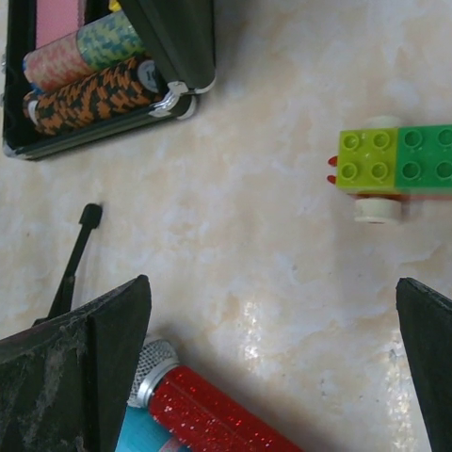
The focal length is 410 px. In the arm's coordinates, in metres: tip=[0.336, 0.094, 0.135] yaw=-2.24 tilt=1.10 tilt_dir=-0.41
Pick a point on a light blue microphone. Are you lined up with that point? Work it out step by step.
Light blue microphone: at (137, 419)
Going straight down, the gripper lands at: (363, 291)
Offset right in the picture ≈ -0.153 m
Offset up in the picture ≈ -0.088 m
Picture right, in the arm's axes = (cos(yaw), sin(yaw)) = (cos(-2.24), sin(-2.24)) = (-0.620, -0.784)
Picture up, in the arm's axes = (-sin(yaw), cos(yaw)) = (0.784, -0.620)
Move = offset right · picture right + offset up · picture up = -0.153 · (-0.620, -0.784) + (-0.088) · (0.784, -0.620) = (0.026, 0.175) m
Goal = tip + move = (0.336, 0.094) + (0.026, 0.175) = (0.362, 0.269) m
Length of the move = √(0.026² + 0.175²) = 0.177 m
Lined up (within 0.02 m)? 0.177 ≥ 0.02, so no
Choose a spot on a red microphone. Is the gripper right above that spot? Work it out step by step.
Red microphone: at (190, 407)
Going straight down, the gripper lands at: (363, 291)
Offset right in the picture ≈ -0.105 m
Offset up in the picture ≈ -0.073 m
Picture right, in the arm's axes = (cos(yaw), sin(yaw)) = (cos(-2.24), sin(-2.24)) = (-0.620, -0.784)
Picture up, in the arm's axes = (-sin(yaw), cos(yaw)) = (0.784, -0.620)
Move = offset right · picture right + offset up · picture up = -0.105 · (-0.620, -0.784) + (-0.073) · (0.784, -0.620) = (0.008, 0.128) m
Goal = tip + move = (0.336, 0.094) + (0.008, 0.128) = (0.344, 0.222) m
Length of the move = √(0.008² + 0.128²) = 0.128 m
Lined up (within 0.02 m)? 0.128 ≥ 0.02, so no
